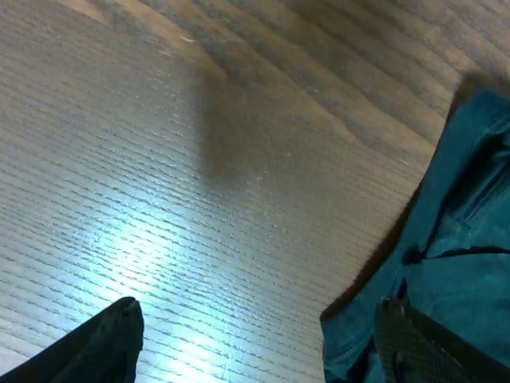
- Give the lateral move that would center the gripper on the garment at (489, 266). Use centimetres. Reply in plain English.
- Estimate: 14.2 cm to the right.
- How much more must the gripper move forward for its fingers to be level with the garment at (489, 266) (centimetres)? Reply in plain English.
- 9.8 cm in the pointing direction.
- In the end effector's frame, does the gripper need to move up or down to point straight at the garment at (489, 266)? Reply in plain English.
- The gripper should go down.
